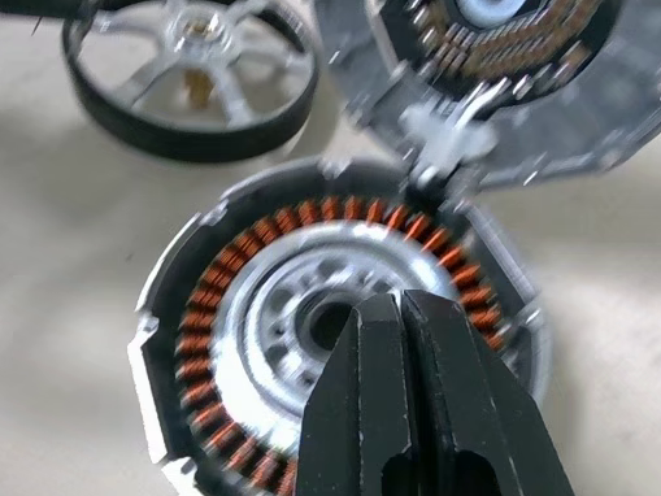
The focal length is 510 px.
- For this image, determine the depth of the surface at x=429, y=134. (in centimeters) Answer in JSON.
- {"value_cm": 12.7}
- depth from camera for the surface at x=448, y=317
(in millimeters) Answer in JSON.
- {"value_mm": 83}
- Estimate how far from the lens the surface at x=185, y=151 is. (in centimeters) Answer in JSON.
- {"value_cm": 15.9}
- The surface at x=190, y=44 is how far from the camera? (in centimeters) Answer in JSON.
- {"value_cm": 16.6}
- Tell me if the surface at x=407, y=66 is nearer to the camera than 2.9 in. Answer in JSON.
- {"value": false}
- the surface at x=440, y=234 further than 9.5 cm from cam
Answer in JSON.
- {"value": true}
